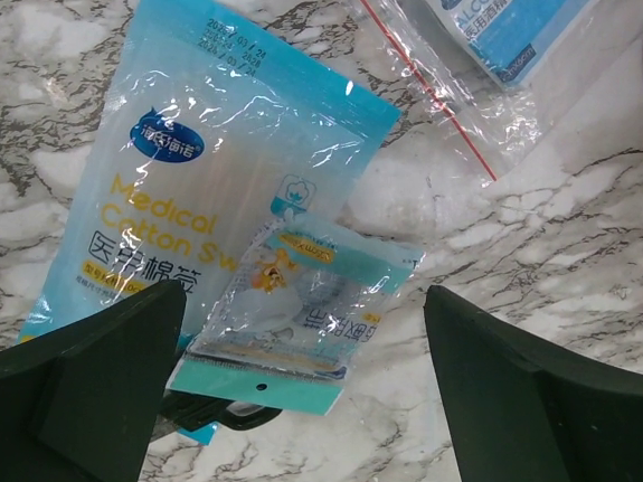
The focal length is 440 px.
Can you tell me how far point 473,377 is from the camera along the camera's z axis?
4.05 inches

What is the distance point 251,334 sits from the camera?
0.555 ft

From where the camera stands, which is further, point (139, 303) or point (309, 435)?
point (309, 435)

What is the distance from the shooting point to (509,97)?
0.527 ft

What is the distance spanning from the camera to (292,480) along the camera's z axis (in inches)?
9.38

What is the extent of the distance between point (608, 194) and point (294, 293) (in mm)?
144

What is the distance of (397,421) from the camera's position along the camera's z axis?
229 millimetres

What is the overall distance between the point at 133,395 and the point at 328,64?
124 mm

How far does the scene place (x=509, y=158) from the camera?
171mm

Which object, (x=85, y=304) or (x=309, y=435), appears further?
(x=309, y=435)

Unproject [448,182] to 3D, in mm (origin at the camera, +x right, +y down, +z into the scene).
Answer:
(52, -24, 181)

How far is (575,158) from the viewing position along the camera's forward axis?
18.2 centimetres

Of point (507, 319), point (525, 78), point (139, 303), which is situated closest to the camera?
point (139, 303)

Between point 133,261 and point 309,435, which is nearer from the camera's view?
point 133,261

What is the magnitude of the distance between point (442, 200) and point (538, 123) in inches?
1.80

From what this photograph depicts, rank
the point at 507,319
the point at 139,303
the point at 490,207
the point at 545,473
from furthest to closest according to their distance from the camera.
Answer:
the point at 507,319 > the point at 490,207 > the point at 139,303 > the point at 545,473

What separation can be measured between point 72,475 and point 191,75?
11.8 centimetres

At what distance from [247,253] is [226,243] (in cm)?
1.1

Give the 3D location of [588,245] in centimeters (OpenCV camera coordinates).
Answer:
(12.2, 0.2, 20.0)

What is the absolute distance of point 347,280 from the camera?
0.168 metres

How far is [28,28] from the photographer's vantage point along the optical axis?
144mm

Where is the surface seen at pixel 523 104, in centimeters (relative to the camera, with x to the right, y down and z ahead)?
(7.6, -5.1, 16.3)

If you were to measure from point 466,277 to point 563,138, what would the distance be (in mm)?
71
